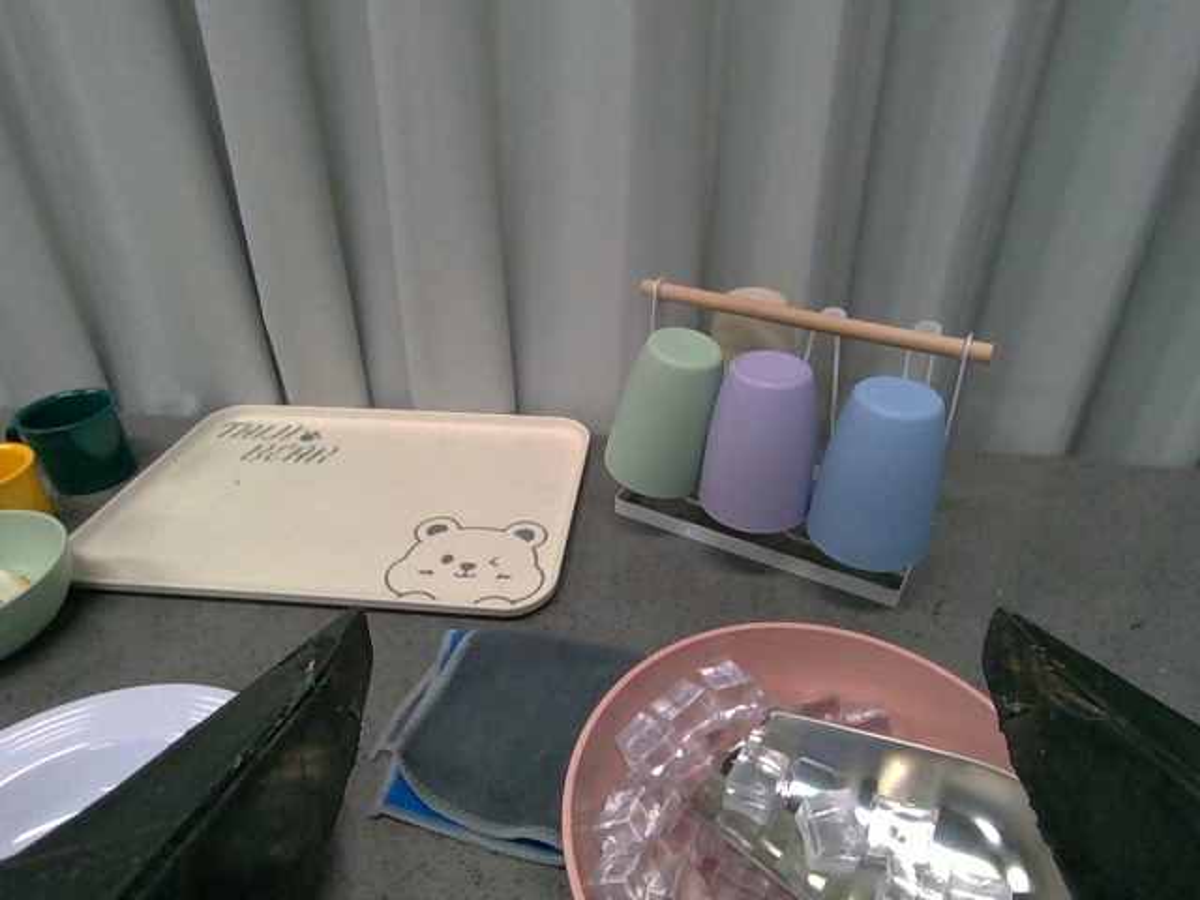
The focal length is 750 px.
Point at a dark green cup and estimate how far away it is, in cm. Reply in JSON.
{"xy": [72, 430], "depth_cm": 62.2}
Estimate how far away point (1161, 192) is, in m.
0.582
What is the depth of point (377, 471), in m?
0.670
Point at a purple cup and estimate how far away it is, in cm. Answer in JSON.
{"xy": [760, 454], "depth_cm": 47.7}
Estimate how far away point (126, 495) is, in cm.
62.8
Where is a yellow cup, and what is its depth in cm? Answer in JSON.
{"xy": [23, 492], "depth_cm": 56.3}
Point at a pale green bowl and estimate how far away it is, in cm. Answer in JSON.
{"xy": [34, 552], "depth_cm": 52.2}
